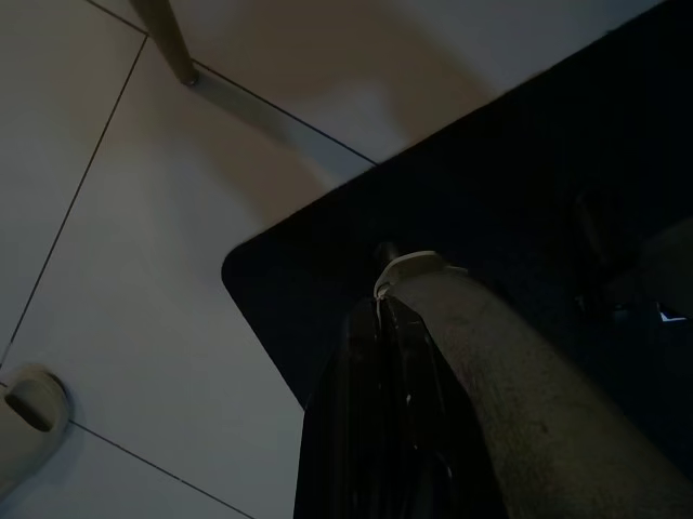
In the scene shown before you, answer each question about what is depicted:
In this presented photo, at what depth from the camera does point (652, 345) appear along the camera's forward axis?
62.4cm

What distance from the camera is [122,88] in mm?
543

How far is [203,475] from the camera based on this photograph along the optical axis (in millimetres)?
633

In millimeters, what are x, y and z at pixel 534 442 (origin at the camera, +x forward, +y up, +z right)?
(86, -37, 37)

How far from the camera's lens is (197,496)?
63.9 centimetres

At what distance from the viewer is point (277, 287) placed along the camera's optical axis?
1.970 feet

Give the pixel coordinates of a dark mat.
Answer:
[520, 196]

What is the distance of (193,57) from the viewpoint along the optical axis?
1.776ft

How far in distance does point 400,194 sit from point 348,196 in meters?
0.071

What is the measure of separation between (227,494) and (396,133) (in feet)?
1.887

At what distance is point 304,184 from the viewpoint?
57.1 centimetres

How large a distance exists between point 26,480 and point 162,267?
372 mm

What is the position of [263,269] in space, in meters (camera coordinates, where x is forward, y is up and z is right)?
(0.595, -0.014, -0.115)

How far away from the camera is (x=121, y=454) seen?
0.619 metres

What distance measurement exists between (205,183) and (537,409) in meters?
0.542
